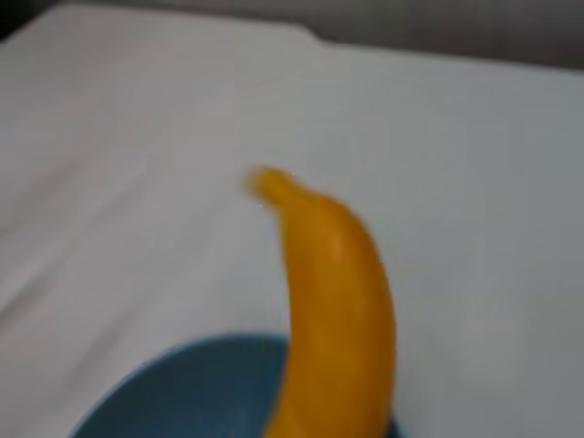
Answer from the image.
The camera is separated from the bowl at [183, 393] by 26.8 cm.
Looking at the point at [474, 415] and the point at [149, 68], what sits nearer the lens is the point at [474, 415].
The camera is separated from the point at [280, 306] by 33.0 cm.
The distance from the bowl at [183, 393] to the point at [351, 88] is 30.6 cm.
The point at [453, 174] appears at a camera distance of 38.0 cm.
